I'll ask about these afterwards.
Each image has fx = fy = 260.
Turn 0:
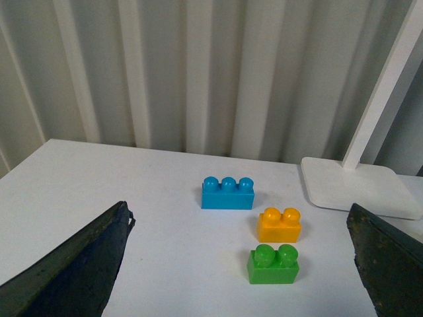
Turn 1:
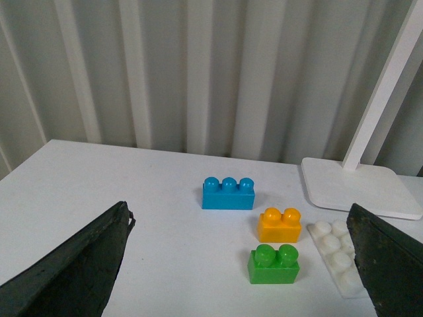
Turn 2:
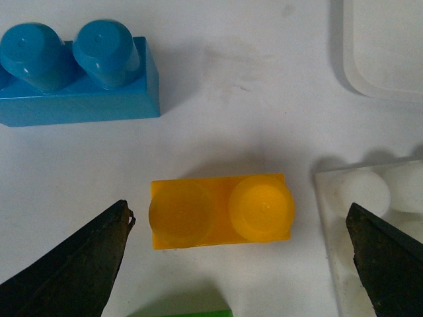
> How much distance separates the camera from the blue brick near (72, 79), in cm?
That's 12.6 cm.
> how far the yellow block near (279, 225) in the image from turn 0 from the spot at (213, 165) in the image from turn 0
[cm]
It comes to 25.0 cm.
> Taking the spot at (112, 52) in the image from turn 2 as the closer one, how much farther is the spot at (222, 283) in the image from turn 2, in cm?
That's about 3.7 cm.
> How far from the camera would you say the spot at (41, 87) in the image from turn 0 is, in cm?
Roughly 68.5 cm from the viewpoint.
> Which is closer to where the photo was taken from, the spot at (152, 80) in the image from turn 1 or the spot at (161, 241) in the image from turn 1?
The spot at (161, 241) in the image from turn 1.
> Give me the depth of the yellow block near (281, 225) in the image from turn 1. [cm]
Estimated at 42.5 cm.
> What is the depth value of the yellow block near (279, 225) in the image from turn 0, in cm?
Around 42.5 cm.
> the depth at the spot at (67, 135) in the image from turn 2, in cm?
Maybe 16.3 cm.
